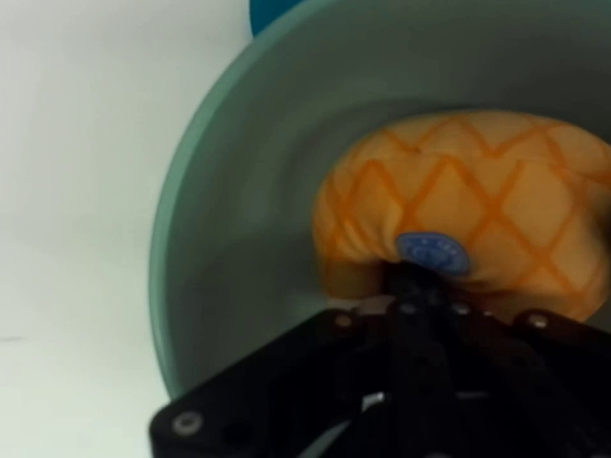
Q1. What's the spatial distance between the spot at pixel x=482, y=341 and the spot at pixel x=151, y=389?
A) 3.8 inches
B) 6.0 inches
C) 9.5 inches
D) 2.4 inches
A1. B

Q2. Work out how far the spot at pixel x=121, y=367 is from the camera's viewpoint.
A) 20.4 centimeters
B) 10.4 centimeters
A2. A

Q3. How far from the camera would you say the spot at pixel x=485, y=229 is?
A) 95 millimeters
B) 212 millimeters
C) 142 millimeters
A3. C

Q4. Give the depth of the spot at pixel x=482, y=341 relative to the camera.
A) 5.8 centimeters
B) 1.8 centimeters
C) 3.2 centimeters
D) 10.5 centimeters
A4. D

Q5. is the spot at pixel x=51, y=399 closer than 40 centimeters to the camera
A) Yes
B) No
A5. A

